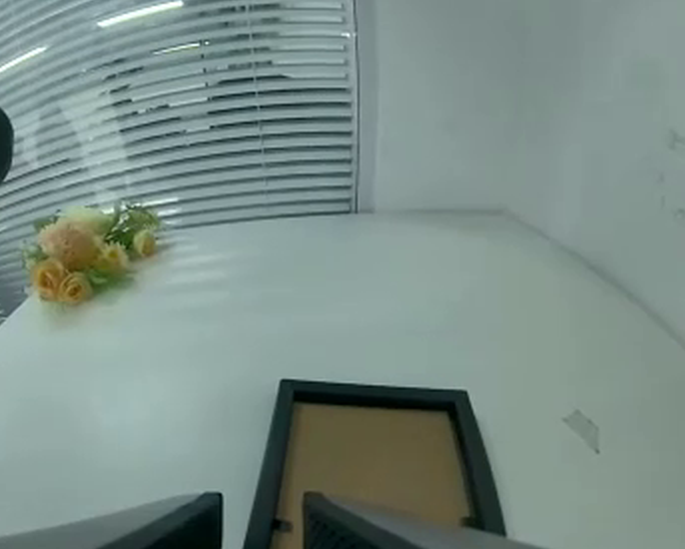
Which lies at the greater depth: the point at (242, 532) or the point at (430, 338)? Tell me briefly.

The point at (430, 338) is deeper.

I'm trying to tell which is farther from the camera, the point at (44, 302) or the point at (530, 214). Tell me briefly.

That would be the point at (530, 214).

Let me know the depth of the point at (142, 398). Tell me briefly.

Approximately 6.4 in.

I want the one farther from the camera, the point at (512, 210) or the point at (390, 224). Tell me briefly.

The point at (512, 210).

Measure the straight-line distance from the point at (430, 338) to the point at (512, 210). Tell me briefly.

Around 20.4 in.

